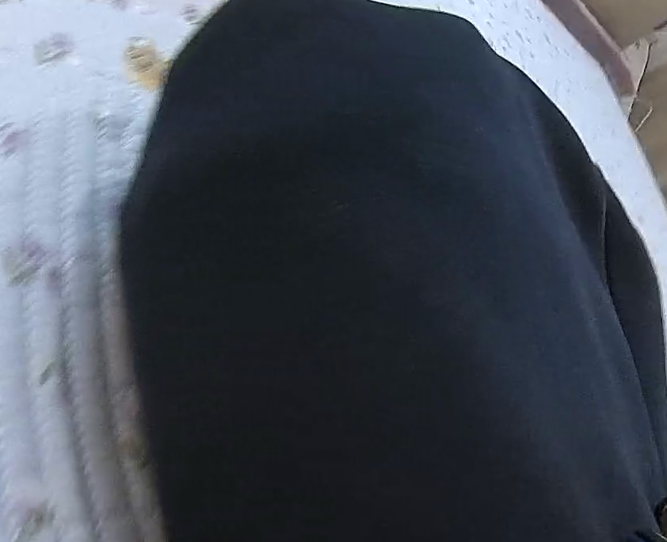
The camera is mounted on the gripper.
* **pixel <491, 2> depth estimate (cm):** 62.5
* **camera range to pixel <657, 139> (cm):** 152.9
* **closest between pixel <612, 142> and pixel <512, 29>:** pixel <512, 29>
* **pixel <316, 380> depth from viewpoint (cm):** 10.2
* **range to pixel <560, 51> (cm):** 84.0
